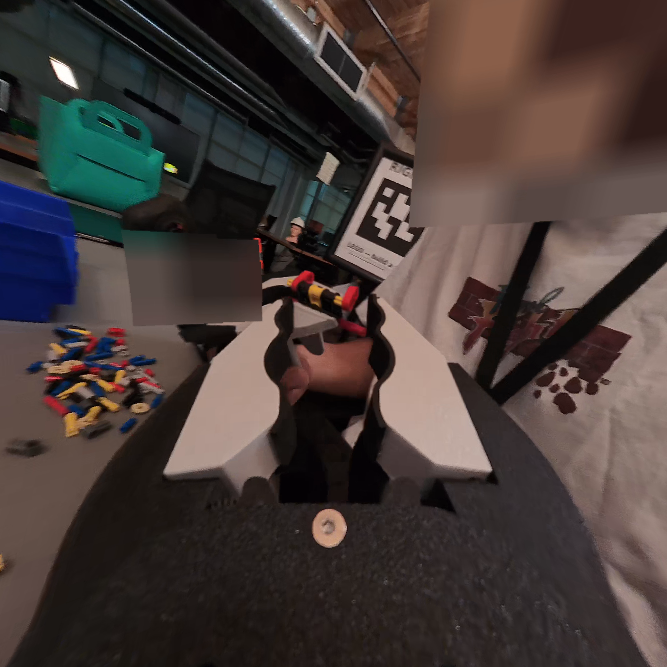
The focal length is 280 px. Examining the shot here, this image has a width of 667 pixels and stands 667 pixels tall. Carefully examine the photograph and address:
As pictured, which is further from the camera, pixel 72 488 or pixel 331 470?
pixel 331 470

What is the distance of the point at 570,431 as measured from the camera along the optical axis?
0.206 m

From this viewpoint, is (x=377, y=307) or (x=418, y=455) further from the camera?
(x=377, y=307)

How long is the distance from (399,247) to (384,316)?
0.615 m

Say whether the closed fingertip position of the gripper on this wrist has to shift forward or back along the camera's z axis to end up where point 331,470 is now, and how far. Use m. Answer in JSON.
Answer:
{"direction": "forward", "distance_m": 0.091}

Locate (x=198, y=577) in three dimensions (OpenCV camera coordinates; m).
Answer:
(-0.021, 0.038, 0.044)

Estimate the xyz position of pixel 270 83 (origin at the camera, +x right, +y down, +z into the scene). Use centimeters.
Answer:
(-101.3, -400.9, 449.5)

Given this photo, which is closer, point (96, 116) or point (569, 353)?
point (569, 353)

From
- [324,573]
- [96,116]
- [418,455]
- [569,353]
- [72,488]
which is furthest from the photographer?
[96,116]

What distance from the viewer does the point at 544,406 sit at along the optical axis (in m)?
0.222

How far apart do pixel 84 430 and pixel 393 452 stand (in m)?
0.242

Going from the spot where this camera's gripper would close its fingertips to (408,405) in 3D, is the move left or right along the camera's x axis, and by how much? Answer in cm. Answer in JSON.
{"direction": "right", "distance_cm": 2.1}

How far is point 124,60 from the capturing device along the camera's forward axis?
482.5 cm

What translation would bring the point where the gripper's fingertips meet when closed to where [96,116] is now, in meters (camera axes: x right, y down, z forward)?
(-0.746, -0.667, 0.728)

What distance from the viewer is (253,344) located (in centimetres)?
10.2

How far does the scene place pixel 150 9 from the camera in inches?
141.37

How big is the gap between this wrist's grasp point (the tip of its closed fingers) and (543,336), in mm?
199

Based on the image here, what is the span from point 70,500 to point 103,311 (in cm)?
28.5

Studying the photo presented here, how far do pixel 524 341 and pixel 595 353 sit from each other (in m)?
0.049

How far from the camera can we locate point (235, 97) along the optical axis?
4999 mm

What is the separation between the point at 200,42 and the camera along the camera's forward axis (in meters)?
3.909

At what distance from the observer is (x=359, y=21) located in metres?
3.347

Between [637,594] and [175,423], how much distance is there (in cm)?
28.1

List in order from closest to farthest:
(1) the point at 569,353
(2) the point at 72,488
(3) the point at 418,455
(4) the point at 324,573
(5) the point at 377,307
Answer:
(4) the point at 324,573 → (3) the point at 418,455 → (5) the point at 377,307 → (2) the point at 72,488 → (1) the point at 569,353

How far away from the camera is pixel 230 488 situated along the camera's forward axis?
0.063 meters

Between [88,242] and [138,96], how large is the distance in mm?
6181

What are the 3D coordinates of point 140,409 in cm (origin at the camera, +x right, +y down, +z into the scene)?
(-16.9, 6.6, 24.5)
